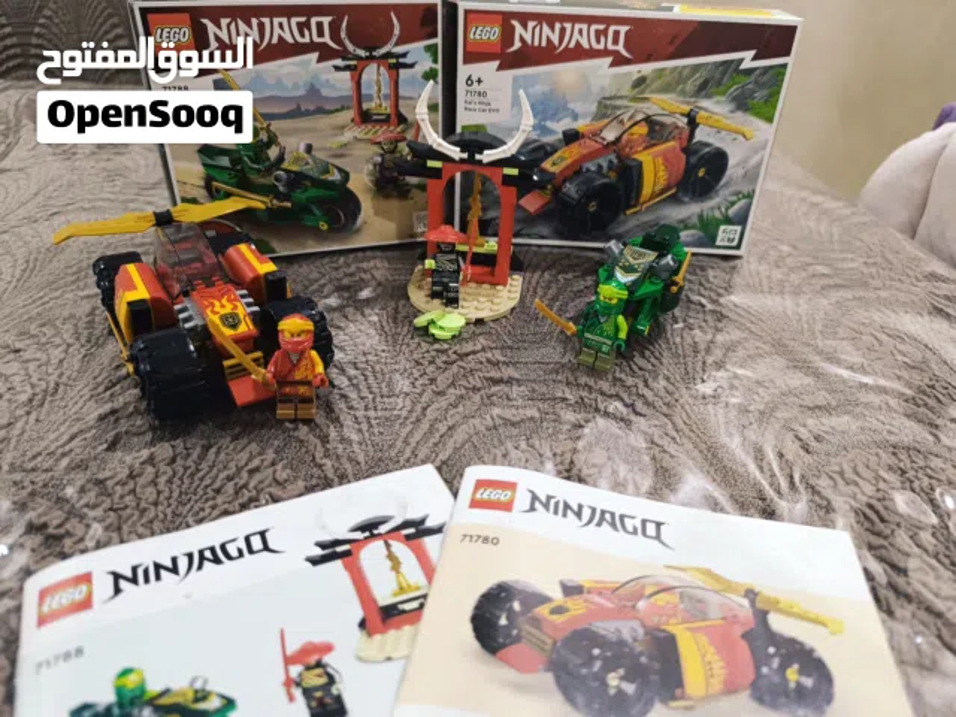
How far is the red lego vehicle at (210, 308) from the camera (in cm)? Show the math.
Endpoints: (54, 234), (314, 414)
Actual size ≈ 14.2 cm
Apparent size = √((314 − 54)² + (414 − 234)²) = 316 px
Focal length ≈ 660 px
Depth = focal length × actual size ÷ apparent size = 660 × 14.2 ÷ 316 = 29.7 cm
